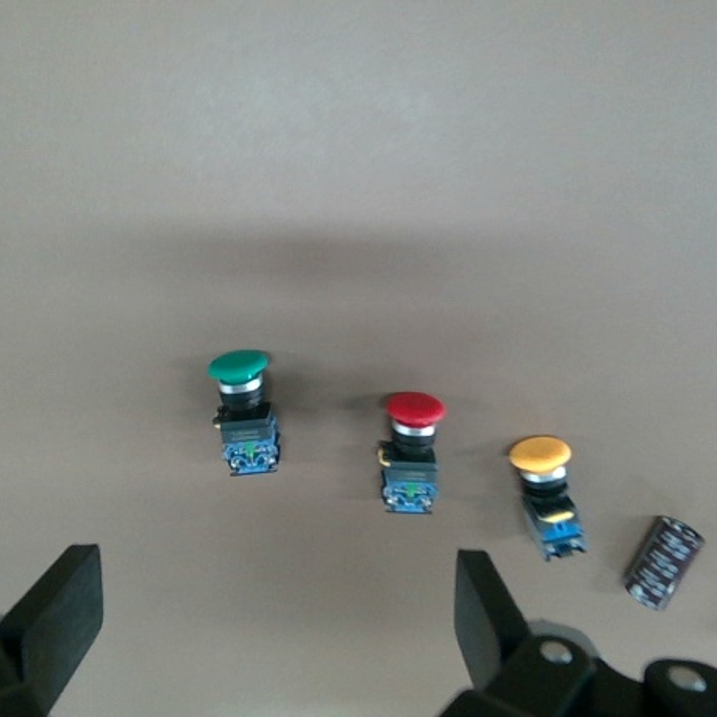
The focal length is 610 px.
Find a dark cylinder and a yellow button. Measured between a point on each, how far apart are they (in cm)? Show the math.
Dark cylinder: at (661, 561), depth ~ 42.9 cm
Yellow button: at (544, 491), depth ~ 40.7 cm
Difference across the image ~ 10.9 cm
Depth difference = 42.9 - 40.7 = 2.2 cm
Straight-line distance = sqrt(difference across the image**2 + depth difference**2) = sqrt(10.9**2 + 2.2**2) = 11.1 cm
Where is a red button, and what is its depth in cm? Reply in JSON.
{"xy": [413, 452], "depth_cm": 40.1}
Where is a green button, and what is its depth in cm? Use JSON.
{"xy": [242, 413], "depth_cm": 39.6}
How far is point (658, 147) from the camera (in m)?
0.372
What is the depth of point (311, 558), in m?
0.452
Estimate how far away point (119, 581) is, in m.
0.456
